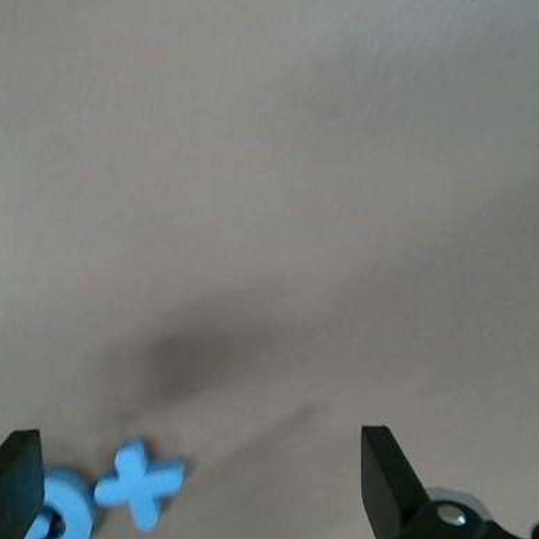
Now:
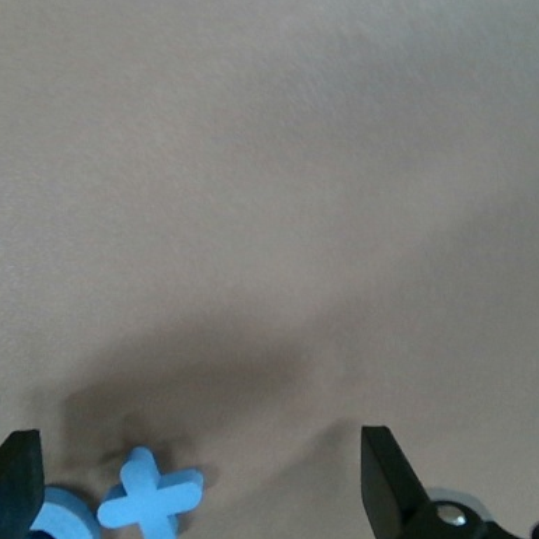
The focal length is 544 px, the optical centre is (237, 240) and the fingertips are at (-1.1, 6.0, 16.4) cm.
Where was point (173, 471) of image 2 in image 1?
[159, 459]
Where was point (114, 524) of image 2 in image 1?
[106, 504]
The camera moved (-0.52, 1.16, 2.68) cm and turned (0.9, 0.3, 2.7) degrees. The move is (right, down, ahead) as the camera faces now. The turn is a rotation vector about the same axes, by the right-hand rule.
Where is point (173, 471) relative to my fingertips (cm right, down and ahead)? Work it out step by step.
Same point in image 1: (159, 459)
Lens distortion: small
Corrected for the turn = (159, 459) rotated by (-0.9, -0.3, -2.7) degrees = (166, 473)
Parallax in x = 166 - 173 = -7 px, too small to triangulate
Depth by eye ≈ 15.8 cm
Right of the camera = (x - centre x) * depth / focal length = (173 - 237) * 15.8 / 544 = -1.9 cm
Down from the camera = (y - centre y) * depth / focal length = (471 - 240) * 15.8 / 544 = 6.7 cm
From the fingertips = (right, down, depth) - fingertips = (-1.9, 6.7, 15.8) - (-1.1, 6.0, 16.4) = (-0.8, 0.7, -0.6) cm
Between the fingers? yes
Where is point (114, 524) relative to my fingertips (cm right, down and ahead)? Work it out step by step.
Same point in image 1: (106, 504)
Lens distortion: small
Corrected for the turn = (106, 504) rotated by (-0.9, -0.3, -2.7) degrees = (115, 521)
Parallax in y = 521 - 524 = -3 px, too small to triangulate
Depth by eye ≈ 15.1 cm
Right of the camera = (x - centre x) * depth / focal length = (114 - 237) * 15.1 / 544 = -3.4 cm
Down from the camera = (y - centre y) * depth / focal length = (524 - 240) * 15.1 / 544 = 7.9 cm
From the fingertips = (right, down, depth) - fingertips = (-3.4, 7.9, 15.1) - (-1.1, 6.0, 16.4) = (-2.3, 1.9, -1.3) cm
Between the fingers? no
